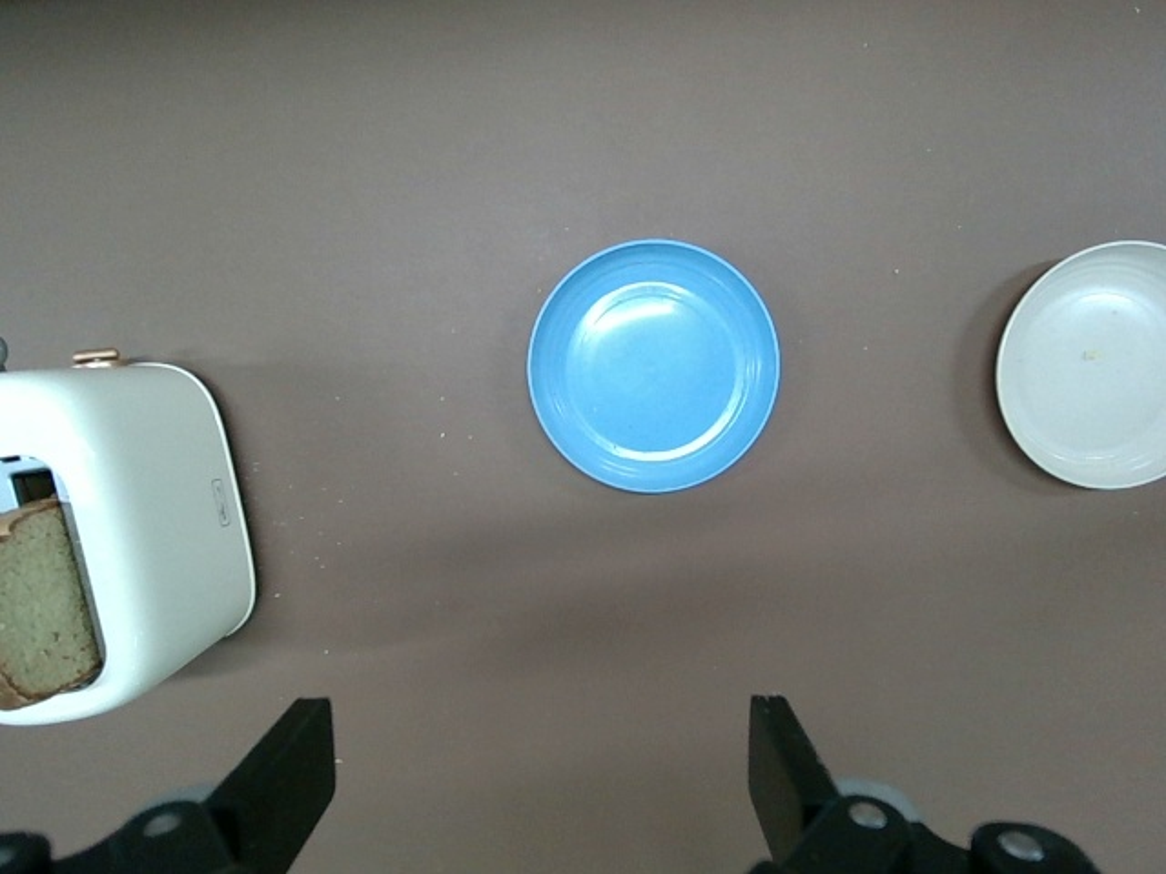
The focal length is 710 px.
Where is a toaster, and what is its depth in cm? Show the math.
Location: (119, 436)
Opposite edges: (127, 363), (127, 700)
Size in pixels = 700 - 363 = 337 px
Physical size ≈ 23.1 cm
Distance = focal length × physical size / size in pixels = 710 × 23.1 / 337 = 48.7 cm
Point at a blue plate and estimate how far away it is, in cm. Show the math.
Location: (653, 365)
Opposite edges: (654, 241), (654, 492)
Size in pixels = 492 - 241 = 251 px
Physical size ≈ 19.8 cm
Distance = focal length × physical size / size in pixels = 710 × 19.8 / 251 = 56.0 cm
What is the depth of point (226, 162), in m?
0.56
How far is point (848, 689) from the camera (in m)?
0.61
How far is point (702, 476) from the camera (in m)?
0.57
